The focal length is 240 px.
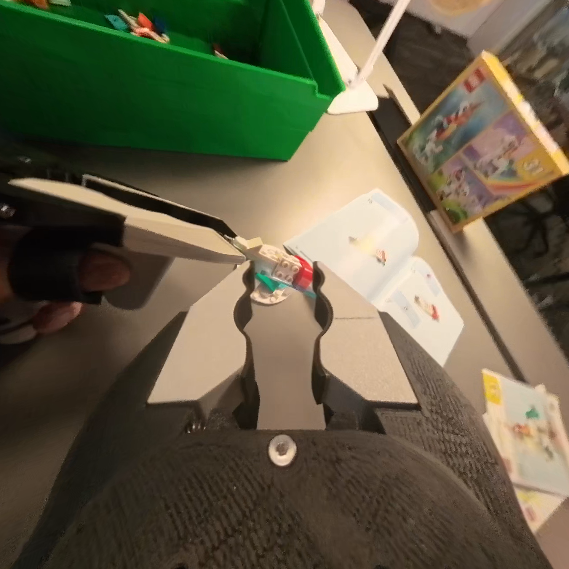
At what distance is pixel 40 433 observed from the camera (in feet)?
0.49

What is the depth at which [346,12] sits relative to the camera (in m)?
0.53

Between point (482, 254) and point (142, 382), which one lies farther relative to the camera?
point (482, 254)

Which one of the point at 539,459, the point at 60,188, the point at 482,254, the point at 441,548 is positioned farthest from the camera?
the point at 482,254

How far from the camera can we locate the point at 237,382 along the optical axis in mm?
69

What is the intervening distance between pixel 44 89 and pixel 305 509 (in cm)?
27.2

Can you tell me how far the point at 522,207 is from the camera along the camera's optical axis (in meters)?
2.25

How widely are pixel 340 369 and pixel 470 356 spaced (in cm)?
36.9

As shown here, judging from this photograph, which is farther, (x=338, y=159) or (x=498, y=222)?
(x=498, y=222)

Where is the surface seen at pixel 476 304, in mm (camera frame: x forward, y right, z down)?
(387, 312, 32)

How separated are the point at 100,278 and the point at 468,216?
487mm

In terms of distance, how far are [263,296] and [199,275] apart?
62mm

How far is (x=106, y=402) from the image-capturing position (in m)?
0.06

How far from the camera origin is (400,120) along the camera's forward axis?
0.47 meters

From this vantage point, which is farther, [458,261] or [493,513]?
[458,261]

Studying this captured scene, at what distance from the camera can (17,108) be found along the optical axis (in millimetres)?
172

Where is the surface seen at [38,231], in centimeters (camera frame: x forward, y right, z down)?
(10.3, -10.6, -2.3)

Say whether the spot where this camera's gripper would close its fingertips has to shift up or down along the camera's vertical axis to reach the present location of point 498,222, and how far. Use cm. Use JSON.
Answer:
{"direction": "up", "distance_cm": 55.6}

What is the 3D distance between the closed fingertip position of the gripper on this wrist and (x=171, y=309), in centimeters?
11.3

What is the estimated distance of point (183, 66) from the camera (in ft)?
0.56

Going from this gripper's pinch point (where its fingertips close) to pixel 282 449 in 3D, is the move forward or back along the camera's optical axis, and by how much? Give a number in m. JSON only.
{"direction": "back", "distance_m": 0.100}

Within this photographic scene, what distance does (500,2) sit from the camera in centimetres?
323.4

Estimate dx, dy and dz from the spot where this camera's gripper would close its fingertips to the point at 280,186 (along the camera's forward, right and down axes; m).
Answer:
(0.142, -0.004, -0.107)

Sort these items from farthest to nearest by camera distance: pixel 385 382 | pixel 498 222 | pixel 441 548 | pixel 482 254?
pixel 498 222
pixel 482 254
pixel 385 382
pixel 441 548

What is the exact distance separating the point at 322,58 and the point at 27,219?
0.29m

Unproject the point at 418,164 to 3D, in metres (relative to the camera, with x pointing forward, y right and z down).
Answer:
(0.420, 0.235, -0.212)

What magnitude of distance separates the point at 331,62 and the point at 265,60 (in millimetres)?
148
